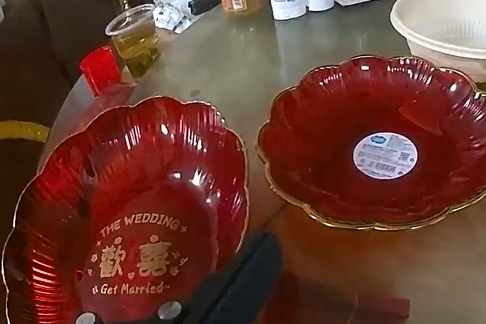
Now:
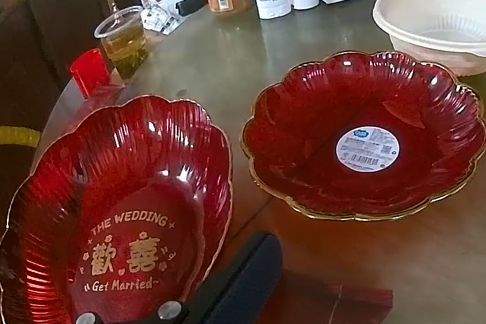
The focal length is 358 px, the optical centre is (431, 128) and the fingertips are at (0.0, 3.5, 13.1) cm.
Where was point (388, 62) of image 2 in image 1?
[406, 67]
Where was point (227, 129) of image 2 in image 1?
[242, 133]
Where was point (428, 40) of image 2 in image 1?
[446, 45]
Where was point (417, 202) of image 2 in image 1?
[436, 212]
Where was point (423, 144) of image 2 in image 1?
[441, 151]
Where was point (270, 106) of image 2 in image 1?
[286, 110]
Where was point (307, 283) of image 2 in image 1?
[322, 291]
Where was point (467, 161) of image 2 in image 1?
out of view
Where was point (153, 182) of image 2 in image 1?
[165, 185]
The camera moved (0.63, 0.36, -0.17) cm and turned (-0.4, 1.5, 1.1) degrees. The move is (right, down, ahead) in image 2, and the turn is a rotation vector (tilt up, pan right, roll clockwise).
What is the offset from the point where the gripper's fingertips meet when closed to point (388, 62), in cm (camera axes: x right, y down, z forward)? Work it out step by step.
Same point in image 1: (406, 67)
Lens distortion: small
Corrected for the turn = (406, 67) rotated by (0.4, -1.5, -1.1) degrees = (395, 65)
Disparity in x = 395 - 388 = 7 px, too small to triangulate
Estimated depth ≈ 27.7 cm
Right of the camera = (x - centre x) × depth / focal length = (388 - 431) × 27.7 / 358 = -3.3 cm
Down from the camera = (y - centre y) × depth / focal length = (62 - 128) × 27.7 / 358 = -5.1 cm
Offset = (right, down, depth) - fingertips = (-3.3, -5.1, 27.7) - (0.0, 3.5, 13.1) = (-3.3, -8.6, 14.6) cm
If I closed now, would that point be between the fingertips? no
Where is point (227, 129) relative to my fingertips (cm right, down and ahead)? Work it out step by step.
Same point in image 1: (242, 133)
Lens distortion: too large to triangulate
Estimated depth ≈ 28.4 cm
Right of the camera ≈ -18.3 cm
Down from the camera ≈ 0.1 cm
Offset = (right, down, depth) - fingertips = (-18.3, 0.1, 28.4) - (0.0, 3.5, 13.1) = (-18.3, -3.4, 15.3) cm
If I closed now, would that point be between the fingertips? no
